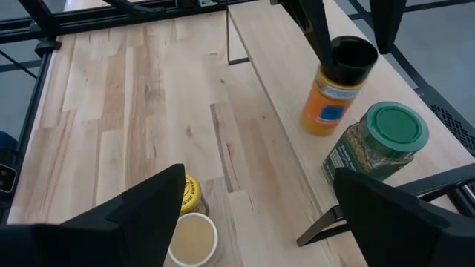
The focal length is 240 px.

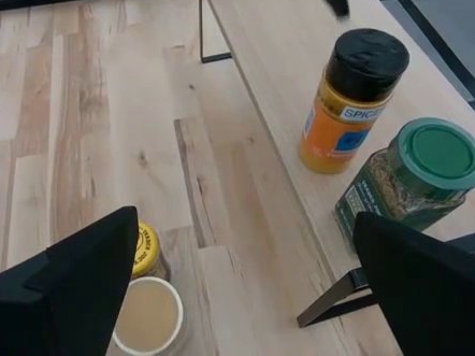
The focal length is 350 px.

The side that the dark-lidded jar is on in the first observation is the right.
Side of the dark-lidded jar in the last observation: right.
